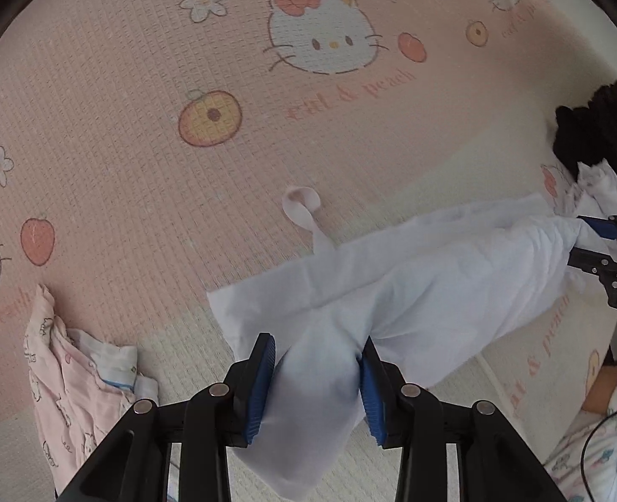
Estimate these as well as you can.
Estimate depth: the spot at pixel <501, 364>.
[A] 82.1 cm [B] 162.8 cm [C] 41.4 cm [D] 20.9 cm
[D] 20.9 cm

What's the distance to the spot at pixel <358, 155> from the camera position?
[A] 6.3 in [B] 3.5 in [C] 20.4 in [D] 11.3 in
[D] 11.3 in

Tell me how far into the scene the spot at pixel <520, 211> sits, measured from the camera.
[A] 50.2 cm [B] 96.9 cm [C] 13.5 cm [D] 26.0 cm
[D] 26.0 cm

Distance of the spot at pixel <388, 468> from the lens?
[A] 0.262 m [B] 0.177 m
[B] 0.177 m

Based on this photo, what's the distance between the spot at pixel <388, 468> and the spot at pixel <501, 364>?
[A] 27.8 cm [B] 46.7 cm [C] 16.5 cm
[C] 16.5 cm

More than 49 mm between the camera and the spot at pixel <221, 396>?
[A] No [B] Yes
[B] Yes

